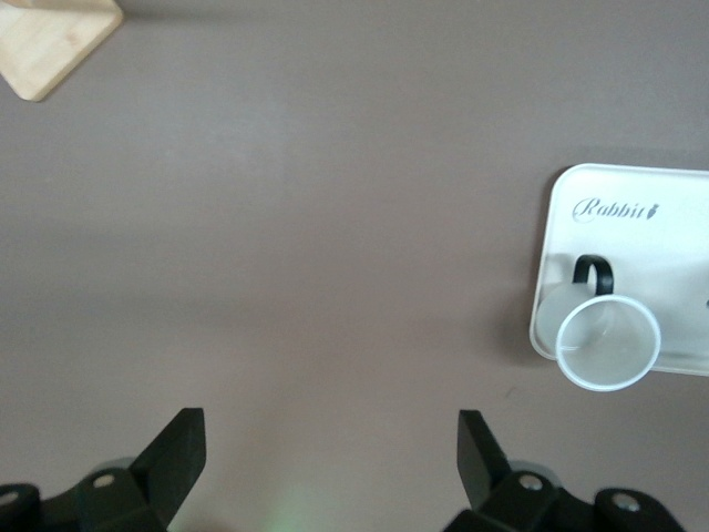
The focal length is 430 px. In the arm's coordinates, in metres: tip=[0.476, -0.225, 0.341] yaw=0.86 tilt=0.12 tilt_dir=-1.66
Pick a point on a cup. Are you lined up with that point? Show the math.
Cup: pixel (602, 335)
Where the gripper would land: (379, 275)
Gap right in the picture ≈ 0.255 m
Gap up in the picture ≈ -0.069 m
Picture right, in the arm's axes = (cos(yaw), sin(yaw)) = (cos(0.86), sin(0.86)) = (0.652, 0.758)
Picture up, in the arm's axes = (-sin(yaw), cos(yaw)) = (-0.758, 0.652)
Move = gap right * picture right + gap up * picture up = 0.255 * (0.652, 0.758) + (-0.069) * (-0.758, 0.652) = (0.219, 0.148) m
Goal = tip + move = (0.476, -0.225) + (0.219, 0.148) = (0.695, -0.077) m
Distance to move = sqrt(0.219^2 + 0.148^2) = 0.264 m
Lined up (within 0.02 m)? 0.264 >= 0.02, so no
